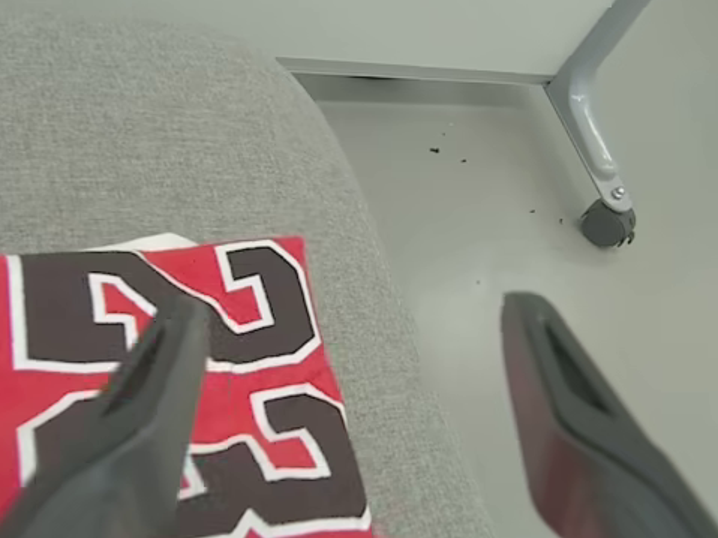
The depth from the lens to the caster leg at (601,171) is ninety-eight centimetres.
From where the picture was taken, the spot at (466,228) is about ninety-four centimetres away.
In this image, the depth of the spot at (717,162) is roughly one hundred twenty-one centimetres.
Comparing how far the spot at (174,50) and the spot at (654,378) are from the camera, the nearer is the spot at (174,50).
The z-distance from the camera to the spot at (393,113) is one hundred two centimetres.
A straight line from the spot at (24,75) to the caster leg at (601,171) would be eighty-three centimetres long.
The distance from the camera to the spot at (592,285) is ninety-six centimetres.
